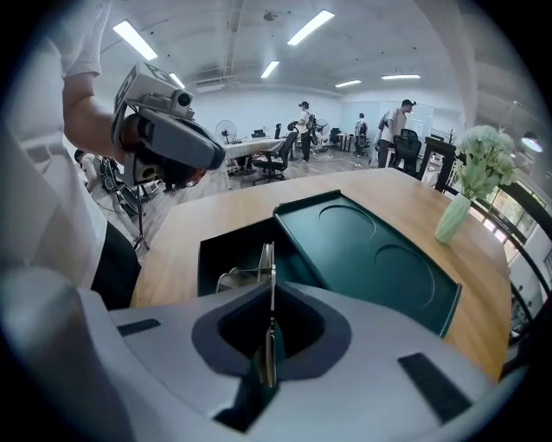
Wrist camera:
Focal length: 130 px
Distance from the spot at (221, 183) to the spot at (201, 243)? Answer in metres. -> 2.875 metres
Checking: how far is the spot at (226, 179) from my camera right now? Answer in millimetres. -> 2608 millimetres
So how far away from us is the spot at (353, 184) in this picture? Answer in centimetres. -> 44.1 centimetres
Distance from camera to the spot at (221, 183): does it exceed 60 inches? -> yes
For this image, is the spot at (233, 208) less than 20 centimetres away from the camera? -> no
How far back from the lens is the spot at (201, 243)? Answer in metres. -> 0.172 metres
